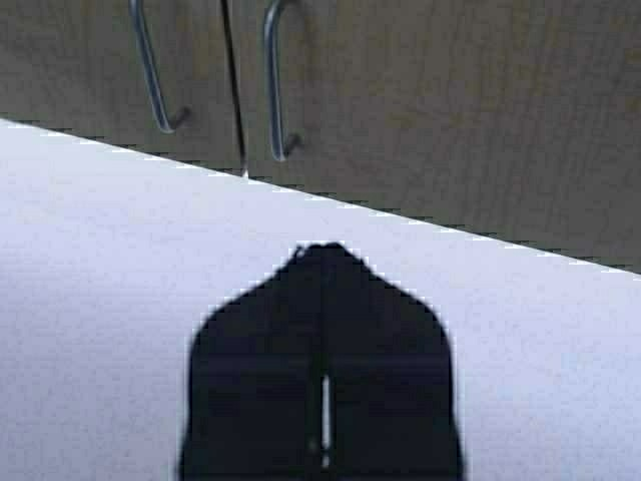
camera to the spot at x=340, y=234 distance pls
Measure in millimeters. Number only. 792
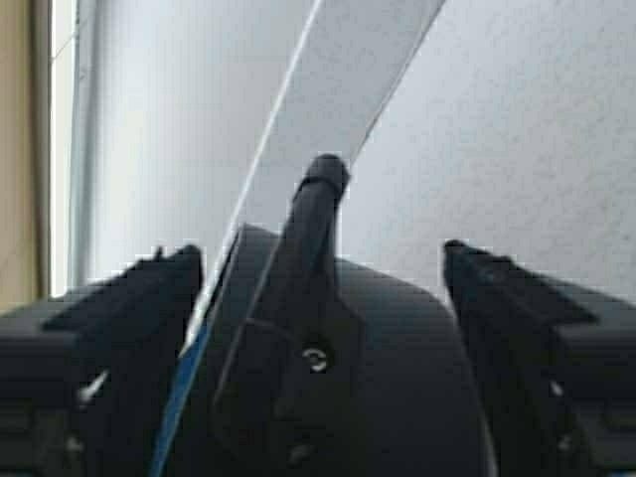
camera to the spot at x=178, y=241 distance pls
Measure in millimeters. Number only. 841
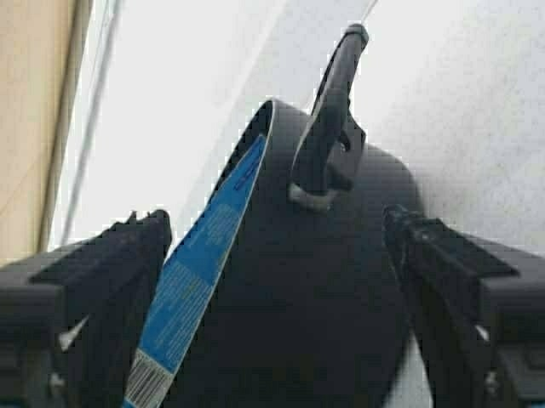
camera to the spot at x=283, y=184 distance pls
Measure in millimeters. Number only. 263
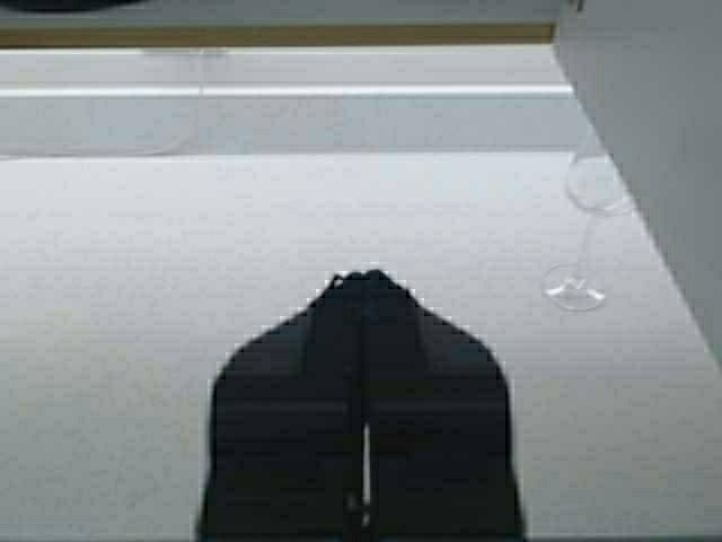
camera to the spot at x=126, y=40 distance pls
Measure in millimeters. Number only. 528
